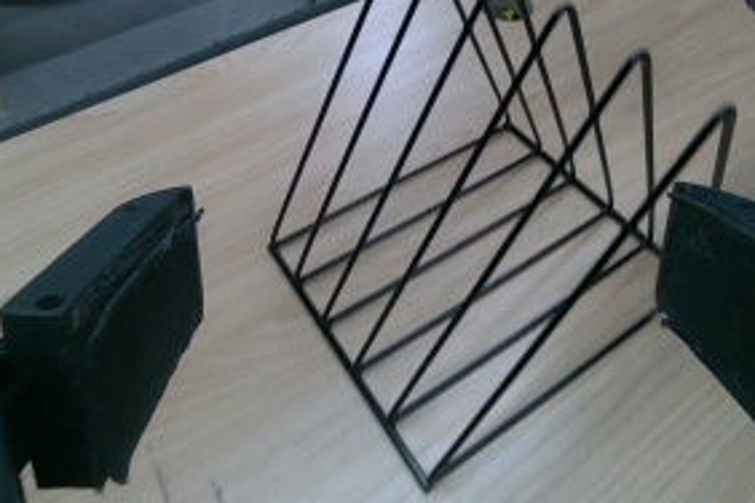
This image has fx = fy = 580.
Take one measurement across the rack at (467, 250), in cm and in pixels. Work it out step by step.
Real span ≈ 20.5 cm
Edges: (375, 413), (577, 18)
Span in the image = sqrt((577 - 375)^2 + (413 - 18)^2) = 444 px
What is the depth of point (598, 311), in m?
0.318
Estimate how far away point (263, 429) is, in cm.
28.1
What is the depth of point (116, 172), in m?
0.393
